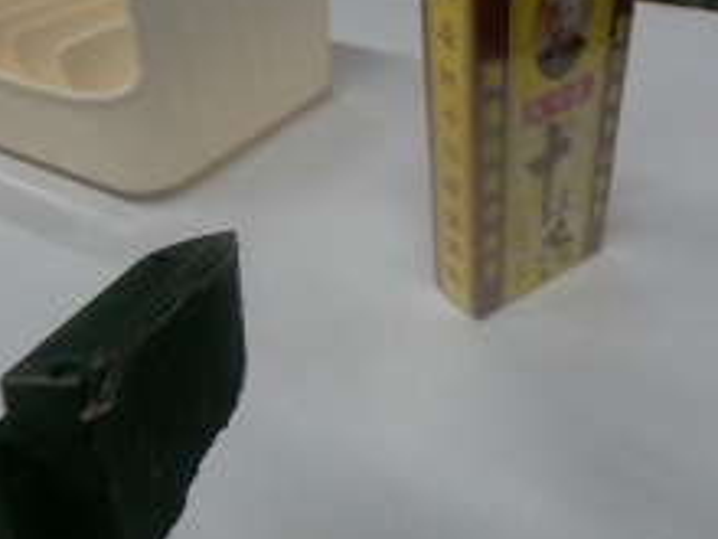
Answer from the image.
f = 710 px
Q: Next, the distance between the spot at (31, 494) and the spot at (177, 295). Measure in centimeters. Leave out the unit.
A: 2.3
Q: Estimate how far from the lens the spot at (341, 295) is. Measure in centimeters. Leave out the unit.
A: 24.7
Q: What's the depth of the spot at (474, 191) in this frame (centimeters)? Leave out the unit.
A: 19.6
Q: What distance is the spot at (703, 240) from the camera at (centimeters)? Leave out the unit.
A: 24.7
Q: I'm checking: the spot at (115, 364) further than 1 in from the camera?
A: Yes
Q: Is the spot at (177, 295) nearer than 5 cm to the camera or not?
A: No
